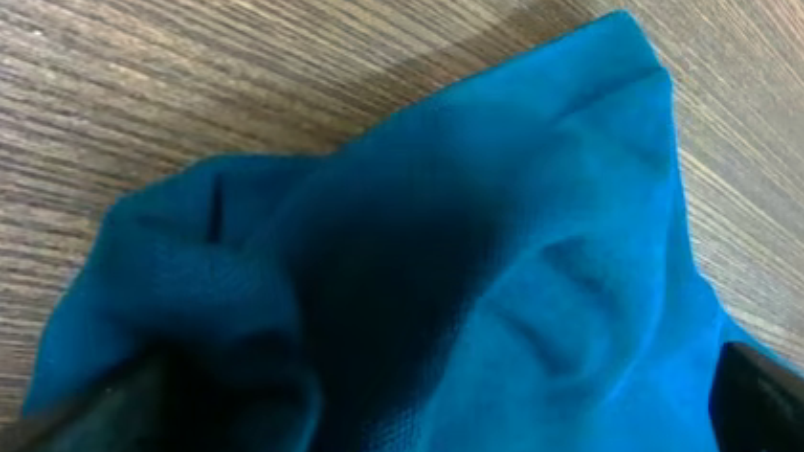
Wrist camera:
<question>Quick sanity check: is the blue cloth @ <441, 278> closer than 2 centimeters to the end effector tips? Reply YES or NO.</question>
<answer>NO</answer>
